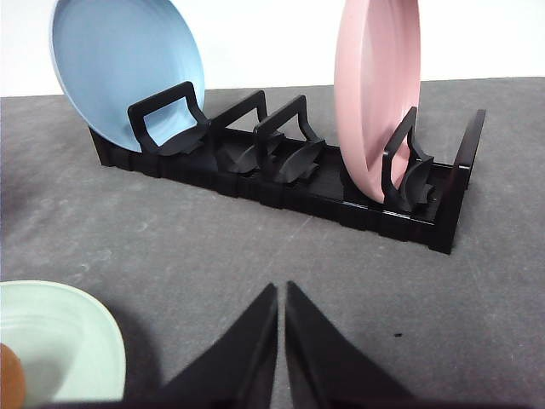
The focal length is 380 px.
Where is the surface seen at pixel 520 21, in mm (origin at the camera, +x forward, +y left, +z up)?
(623, -390, 294)

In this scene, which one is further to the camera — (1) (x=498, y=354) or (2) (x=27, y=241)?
(2) (x=27, y=241)

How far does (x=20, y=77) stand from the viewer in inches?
28.51

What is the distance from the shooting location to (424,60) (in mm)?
666

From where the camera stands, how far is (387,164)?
31.1cm

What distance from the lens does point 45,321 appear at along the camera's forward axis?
259mm

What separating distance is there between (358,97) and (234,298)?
6.46 inches

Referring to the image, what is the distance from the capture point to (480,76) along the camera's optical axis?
675 millimetres

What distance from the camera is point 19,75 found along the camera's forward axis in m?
0.721

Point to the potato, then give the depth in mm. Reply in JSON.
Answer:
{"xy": [9, 376], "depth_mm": 201}

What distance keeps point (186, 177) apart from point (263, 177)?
99mm

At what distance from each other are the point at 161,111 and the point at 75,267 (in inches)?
9.04

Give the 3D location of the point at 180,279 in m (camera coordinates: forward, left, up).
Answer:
(0.300, 0.078, -0.059)

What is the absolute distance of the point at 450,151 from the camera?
0.458 meters

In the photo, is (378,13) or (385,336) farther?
(378,13)

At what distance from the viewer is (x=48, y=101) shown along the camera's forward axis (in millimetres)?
696

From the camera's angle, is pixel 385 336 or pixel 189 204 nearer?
pixel 385 336

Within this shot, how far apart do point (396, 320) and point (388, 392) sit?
0.201 metres
